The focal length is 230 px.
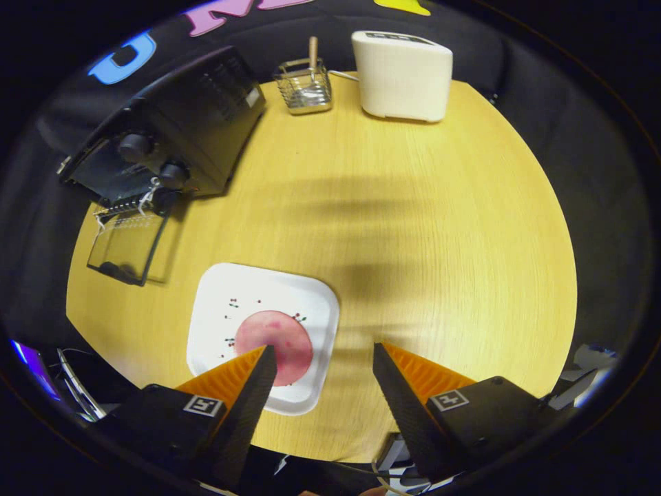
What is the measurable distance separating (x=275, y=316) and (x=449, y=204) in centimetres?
22.7

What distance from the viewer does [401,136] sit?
256mm

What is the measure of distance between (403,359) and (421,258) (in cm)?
11.9

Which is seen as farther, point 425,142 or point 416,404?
point 425,142

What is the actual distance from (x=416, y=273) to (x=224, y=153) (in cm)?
27.6

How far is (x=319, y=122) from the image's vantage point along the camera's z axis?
29.5cm

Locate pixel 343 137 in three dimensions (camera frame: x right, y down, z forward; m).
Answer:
(0.018, -0.173, 0.273)

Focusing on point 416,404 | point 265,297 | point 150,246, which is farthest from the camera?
point 150,246

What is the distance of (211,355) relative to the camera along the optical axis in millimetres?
217

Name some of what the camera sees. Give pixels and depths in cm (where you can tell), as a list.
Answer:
- wire basket (304,85)
- white toaster (404,76)
- round wooden table (427,228): 21.2 cm
- food (281,331): 20.7 cm
- black toaster oven (181,131): 15.9 cm
- square white plate (214,304): 23.5 cm

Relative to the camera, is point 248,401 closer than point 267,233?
Yes

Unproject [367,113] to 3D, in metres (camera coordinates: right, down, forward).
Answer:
(0.058, -0.237, 0.284)

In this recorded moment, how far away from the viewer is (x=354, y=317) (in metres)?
0.20

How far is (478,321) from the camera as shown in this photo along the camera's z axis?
0.17m

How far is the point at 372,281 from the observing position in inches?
8.23

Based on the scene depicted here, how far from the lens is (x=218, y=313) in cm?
23.0

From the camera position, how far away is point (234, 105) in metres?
0.23

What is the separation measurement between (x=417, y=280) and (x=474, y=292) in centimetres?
6.2
